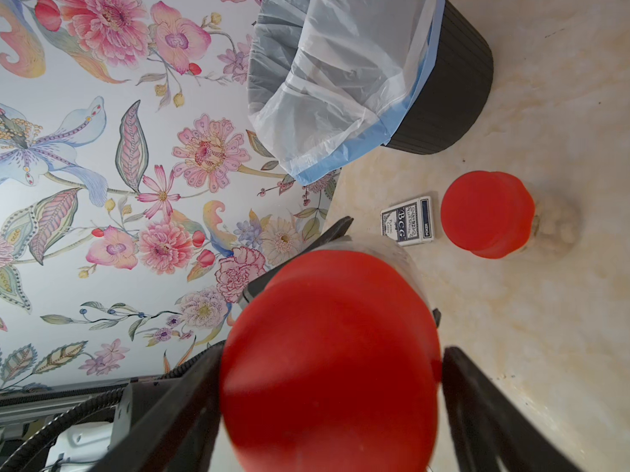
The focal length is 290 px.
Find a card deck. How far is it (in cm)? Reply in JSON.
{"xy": [408, 224], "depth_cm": 45.5}
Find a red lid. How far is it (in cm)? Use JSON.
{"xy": [328, 359], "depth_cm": 7.6}
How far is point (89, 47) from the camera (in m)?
0.471
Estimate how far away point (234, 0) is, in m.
0.538
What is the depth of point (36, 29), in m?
0.437
